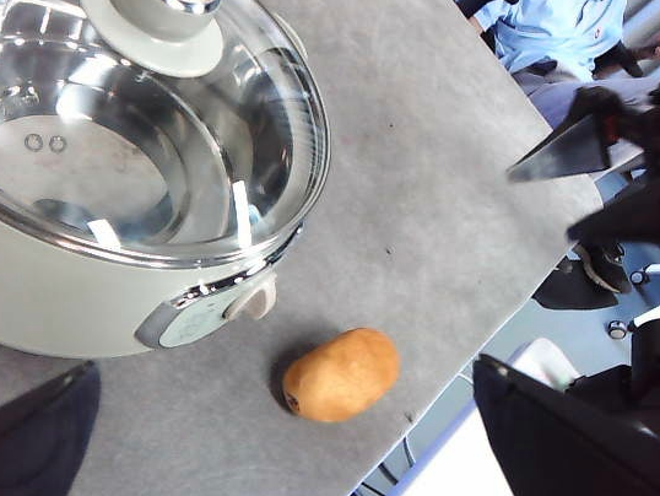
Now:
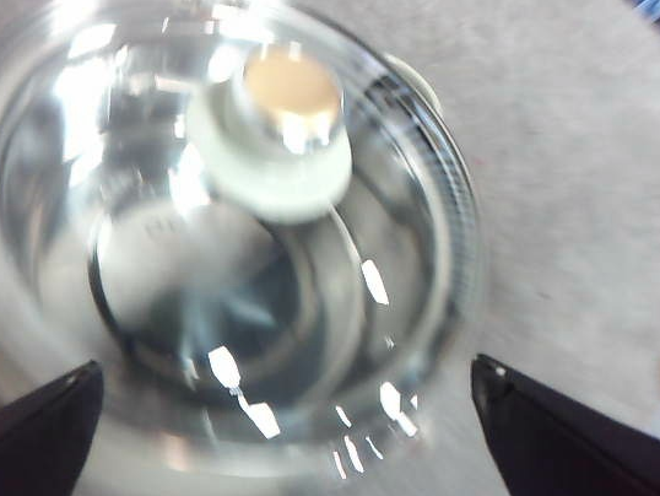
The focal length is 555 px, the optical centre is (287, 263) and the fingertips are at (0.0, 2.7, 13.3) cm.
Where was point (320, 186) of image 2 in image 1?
[194, 58]
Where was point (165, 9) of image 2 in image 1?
out of view
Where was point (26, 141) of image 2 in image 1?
out of view
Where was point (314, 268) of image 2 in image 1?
[191, 194]
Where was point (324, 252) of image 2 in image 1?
[200, 177]
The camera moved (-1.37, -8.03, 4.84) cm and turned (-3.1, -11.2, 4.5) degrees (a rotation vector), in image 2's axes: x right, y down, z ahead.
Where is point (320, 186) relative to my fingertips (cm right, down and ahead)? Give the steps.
In image 1: (194, 58)
Lens distortion: small
With the camera's turn undone = (194, 58) rotated by (3.1, 11.2, -4.5) degrees = (285, 31)
Parallax in y = 31 - 186 = -155 px
Pixels from centre = 31 - 263 = -232 px
Depth = (focal length * move down - pixels from centre * move ahead) / parallax = (555 * (-8.03) - (-232) * 4.84) / (-155) = (-4456.65 - (-1122.88)) / (-155) = -3333.77 / (-155) = 21.5 cm
Right of the camera = (x - centre x) * depth / focal length = (320 - 287) * 21.5 / 555 = 1.3 cm
Down from the camera = (y - centre y) * depth / focal length = (186 - 263) * 21.5 / 555 = -3.0 cm
From the fingertips = (right, down, depth) - fingertips = (1.3, -3.0, 21.5) - (0.0, 2.7, 13.3) = (1.3, -5.7, 8.2) cm
Between the fingers? no
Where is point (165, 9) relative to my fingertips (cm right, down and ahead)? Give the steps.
In image 1: out of view, so can't triangulate
Depth: about 28.4 cm
Right of the camera = (x - centre x) * depth / focal length = (165 - 287) * 28.4 / 555 = -6.2 cm
Down from the camera = (y - centre y) * depth / focal length = (9 - 263) * 28.4 / 555 = -13.0 cm
From the fingertips = (right, down, depth) - fingertips = (-6.2, -13.0, 28.4) - (0.0, 2.7, 13.3) = (-6.2, -15.7, 15.1) cm
Between the fingers? no
